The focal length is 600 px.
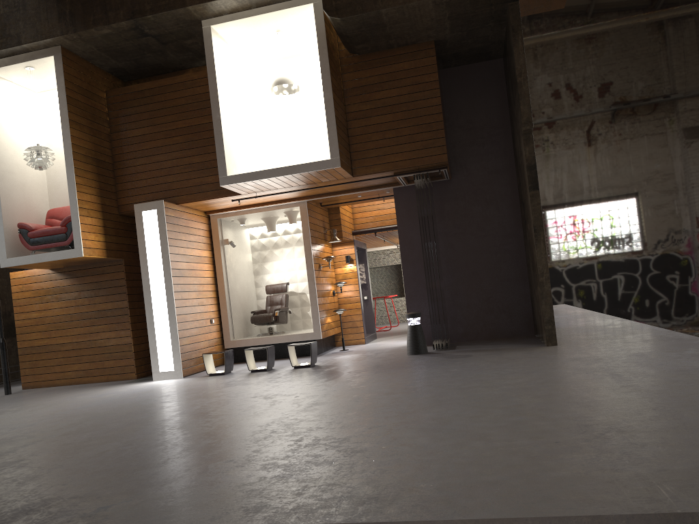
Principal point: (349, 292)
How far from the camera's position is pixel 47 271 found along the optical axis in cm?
1146

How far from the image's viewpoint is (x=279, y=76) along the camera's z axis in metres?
9.99

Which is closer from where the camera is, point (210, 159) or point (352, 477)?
point (352, 477)

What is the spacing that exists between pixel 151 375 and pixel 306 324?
3.53 m

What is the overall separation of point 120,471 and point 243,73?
27.7 ft

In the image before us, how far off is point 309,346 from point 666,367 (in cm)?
706

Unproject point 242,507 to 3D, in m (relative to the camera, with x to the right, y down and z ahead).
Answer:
(-0.57, 1.15, 3.23)

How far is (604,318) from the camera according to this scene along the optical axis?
12990 millimetres

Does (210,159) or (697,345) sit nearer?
(697,345)

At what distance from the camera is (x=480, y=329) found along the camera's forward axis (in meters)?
11.1

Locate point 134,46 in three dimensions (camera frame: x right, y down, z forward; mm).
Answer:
(-3676, -4217, 10351)

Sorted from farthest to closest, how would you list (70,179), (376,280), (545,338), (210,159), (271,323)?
(376,280)
(271,323)
(210,159)
(70,179)
(545,338)

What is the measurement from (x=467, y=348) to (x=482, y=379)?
3426 mm

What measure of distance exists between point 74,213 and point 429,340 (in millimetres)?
6575

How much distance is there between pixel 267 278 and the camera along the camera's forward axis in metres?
13.6

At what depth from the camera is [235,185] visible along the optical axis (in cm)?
976

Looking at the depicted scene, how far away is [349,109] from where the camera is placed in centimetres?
1018

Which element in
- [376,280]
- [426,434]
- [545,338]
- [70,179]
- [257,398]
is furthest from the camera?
[376,280]

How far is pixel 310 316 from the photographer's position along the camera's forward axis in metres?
13.4

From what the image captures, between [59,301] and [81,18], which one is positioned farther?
[59,301]

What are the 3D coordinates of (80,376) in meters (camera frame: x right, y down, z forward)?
(-5.05, 1.58, 11.34)

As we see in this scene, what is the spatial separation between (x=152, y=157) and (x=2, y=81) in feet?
9.39

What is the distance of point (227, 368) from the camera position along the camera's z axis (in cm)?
1019
